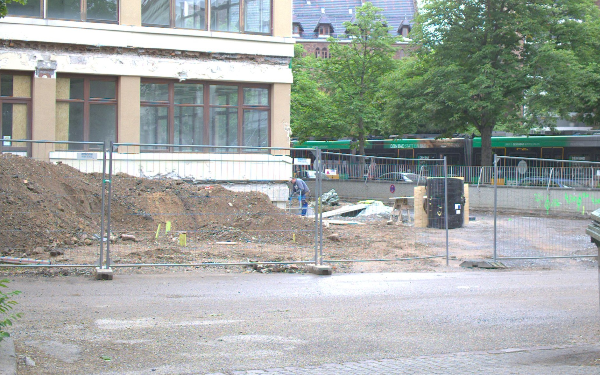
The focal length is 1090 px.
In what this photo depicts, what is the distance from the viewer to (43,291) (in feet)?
47.1

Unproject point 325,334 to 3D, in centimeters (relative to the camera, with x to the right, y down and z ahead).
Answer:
(25, 145, 1088)

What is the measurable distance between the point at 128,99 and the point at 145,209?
38.3 ft

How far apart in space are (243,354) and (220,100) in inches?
1397

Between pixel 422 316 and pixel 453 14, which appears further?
pixel 453 14

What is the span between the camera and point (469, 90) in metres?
46.9

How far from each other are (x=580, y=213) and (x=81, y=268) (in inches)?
1050

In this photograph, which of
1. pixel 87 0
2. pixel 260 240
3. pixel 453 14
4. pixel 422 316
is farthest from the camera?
pixel 453 14

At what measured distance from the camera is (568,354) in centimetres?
990

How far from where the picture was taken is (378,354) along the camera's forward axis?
972 cm

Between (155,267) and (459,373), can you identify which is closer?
(459,373)

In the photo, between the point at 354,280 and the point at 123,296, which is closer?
the point at 123,296

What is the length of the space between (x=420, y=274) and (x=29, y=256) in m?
7.01

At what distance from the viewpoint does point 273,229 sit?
26.2 m

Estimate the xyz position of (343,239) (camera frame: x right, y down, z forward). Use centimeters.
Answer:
(102, 119, 2516)

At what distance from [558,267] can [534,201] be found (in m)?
22.3

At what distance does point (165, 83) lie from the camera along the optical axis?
37735 mm

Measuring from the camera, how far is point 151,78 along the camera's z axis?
3691 centimetres

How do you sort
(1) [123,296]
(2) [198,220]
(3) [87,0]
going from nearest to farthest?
(1) [123,296], (2) [198,220], (3) [87,0]

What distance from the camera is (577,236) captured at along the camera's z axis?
28274mm

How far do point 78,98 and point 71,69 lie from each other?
38.9 inches

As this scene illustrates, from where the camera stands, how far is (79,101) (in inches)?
1410

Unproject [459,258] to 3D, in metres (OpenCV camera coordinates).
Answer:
(3.21, 1.41, 22.01)
